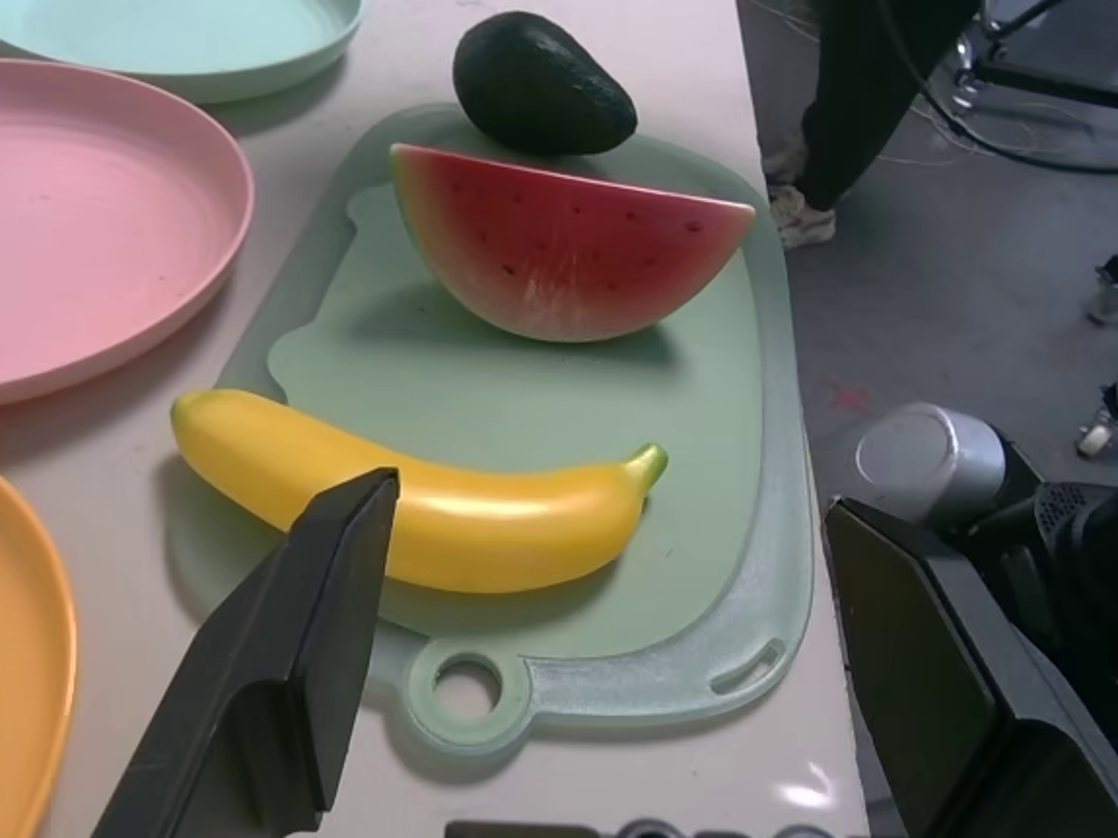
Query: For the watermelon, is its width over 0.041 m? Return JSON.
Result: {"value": true}
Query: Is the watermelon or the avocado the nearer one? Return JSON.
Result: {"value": "watermelon"}
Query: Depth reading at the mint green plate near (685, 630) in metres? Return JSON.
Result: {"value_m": 0.24}
